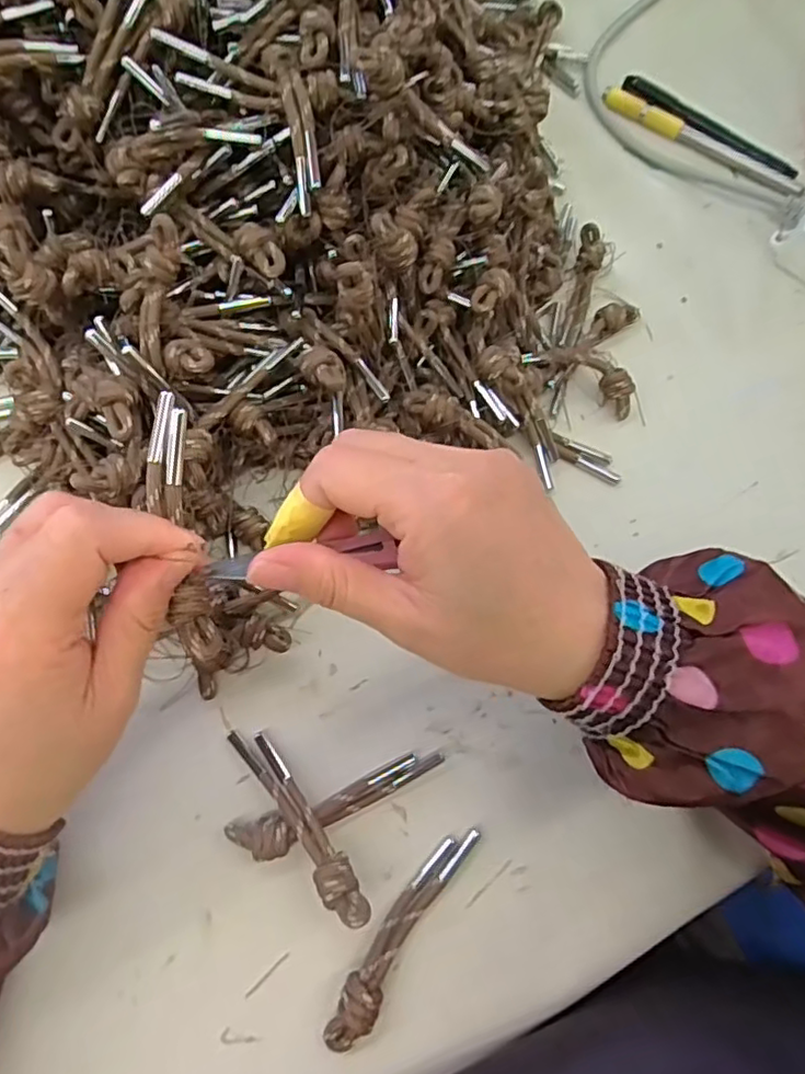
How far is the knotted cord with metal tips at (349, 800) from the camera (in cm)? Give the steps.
Opposite edges: (231, 842), (444, 759)
True size ≈ 9.5 cm
Size in pixels = √((444 − 231)² + (842 − 759)²) = 229 px
Focal length ≈ 660 px
Depth = focal length × true size ÷ size in pixels = 660 × 9.5 ÷ 229 = 27.4 cm
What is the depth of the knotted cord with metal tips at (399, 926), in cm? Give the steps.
Opposite edges: (455, 835), (333, 1051)
True size ≈ 9.7 cm
Size in pixels = √((455 − 333)² + (1051 − 835)²) = 248 px
Depth = focal length × true size ÷ size in pixels = 660 × 9.7 ÷ 248 = 25.8 cm
